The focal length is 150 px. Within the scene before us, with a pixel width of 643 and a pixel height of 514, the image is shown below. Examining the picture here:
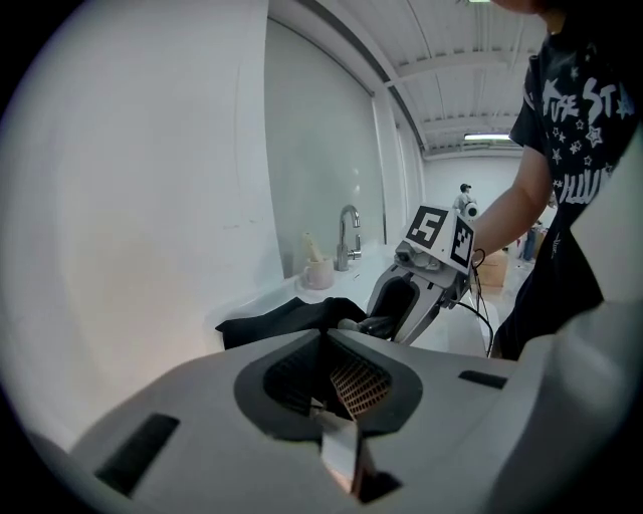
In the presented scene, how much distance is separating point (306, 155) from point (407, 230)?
70.1 centimetres

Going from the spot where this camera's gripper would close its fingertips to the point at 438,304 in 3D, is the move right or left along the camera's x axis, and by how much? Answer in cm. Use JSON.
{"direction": "right", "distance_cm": 14.0}

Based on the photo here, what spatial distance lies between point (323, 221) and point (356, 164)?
2.115ft

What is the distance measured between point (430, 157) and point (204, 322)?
4301mm

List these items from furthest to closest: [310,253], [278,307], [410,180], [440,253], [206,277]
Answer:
[410,180], [310,253], [278,307], [206,277], [440,253]

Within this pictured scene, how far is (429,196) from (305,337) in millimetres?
3763

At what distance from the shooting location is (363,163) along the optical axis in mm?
1152

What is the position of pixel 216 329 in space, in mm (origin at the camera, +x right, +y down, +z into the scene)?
(-245, 169, 286)

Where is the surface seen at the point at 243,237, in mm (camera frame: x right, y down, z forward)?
(-202, -48, 358)

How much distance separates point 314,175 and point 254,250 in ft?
1.816

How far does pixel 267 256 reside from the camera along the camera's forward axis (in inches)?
16.30

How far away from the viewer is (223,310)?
1.042 feet

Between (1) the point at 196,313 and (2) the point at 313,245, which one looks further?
(2) the point at 313,245

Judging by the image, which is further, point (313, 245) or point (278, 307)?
point (313, 245)

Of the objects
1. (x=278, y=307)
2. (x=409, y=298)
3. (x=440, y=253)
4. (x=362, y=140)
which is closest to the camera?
(x=440, y=253)

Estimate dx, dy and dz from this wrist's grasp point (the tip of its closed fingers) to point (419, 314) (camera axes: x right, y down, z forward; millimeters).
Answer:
(110, 19, 52)

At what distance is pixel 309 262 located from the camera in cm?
46.7

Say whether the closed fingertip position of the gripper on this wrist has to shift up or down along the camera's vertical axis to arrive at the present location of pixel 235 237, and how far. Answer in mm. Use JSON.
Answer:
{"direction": "up", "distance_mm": 100}

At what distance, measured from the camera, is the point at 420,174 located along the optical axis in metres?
2.616

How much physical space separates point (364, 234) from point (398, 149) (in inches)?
48.40

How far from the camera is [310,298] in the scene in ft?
1.453

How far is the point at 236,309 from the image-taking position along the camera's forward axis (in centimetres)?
33.3

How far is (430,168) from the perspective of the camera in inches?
106.61

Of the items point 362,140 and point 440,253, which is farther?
point 362,140

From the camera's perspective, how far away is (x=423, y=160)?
109.09 inches

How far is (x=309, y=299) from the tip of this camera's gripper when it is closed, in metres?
0.341

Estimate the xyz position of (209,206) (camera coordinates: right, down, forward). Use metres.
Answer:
(-0.258, -0.114, 0.289)
